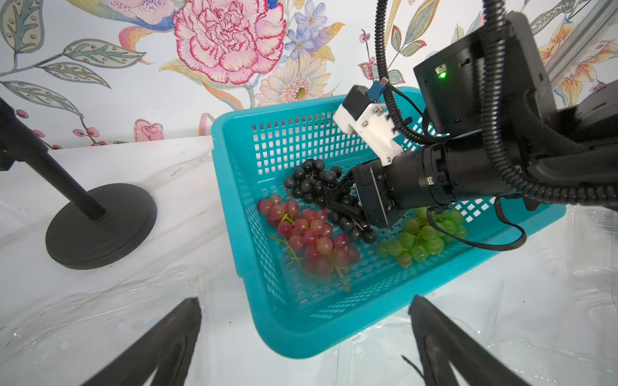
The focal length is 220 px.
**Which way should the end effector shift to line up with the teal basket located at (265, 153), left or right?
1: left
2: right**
1

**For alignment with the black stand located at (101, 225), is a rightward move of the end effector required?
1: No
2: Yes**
1

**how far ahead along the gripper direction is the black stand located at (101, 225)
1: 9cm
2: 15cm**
2

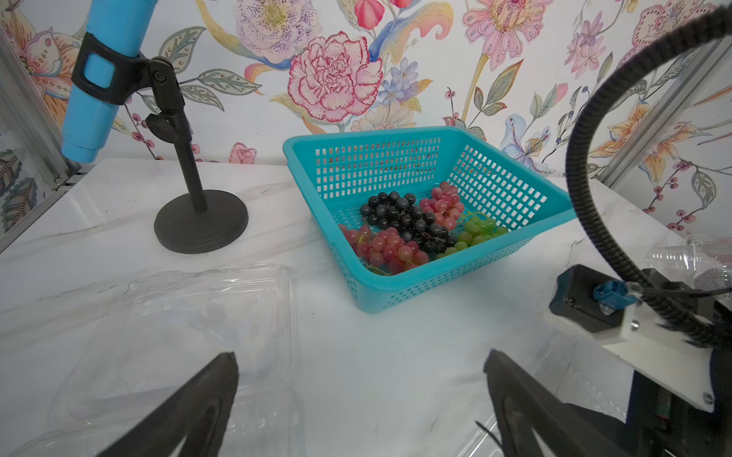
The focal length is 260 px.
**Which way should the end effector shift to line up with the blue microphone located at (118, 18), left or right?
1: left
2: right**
1

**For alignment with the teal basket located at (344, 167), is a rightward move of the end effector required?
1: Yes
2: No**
2

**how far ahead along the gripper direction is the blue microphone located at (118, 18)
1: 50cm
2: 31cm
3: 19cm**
3

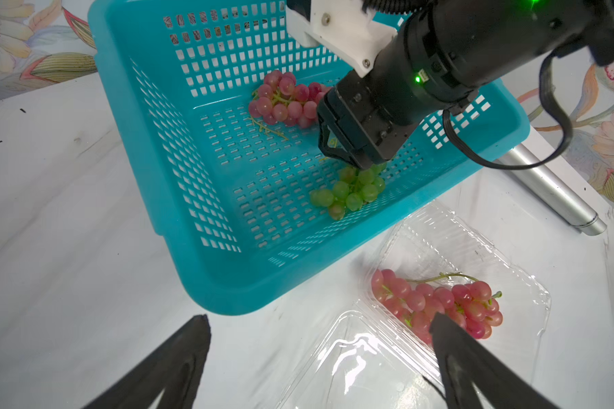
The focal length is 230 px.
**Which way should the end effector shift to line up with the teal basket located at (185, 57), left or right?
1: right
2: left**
2

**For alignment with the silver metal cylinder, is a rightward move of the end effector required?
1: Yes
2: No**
1

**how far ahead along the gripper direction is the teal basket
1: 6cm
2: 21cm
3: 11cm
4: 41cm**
2

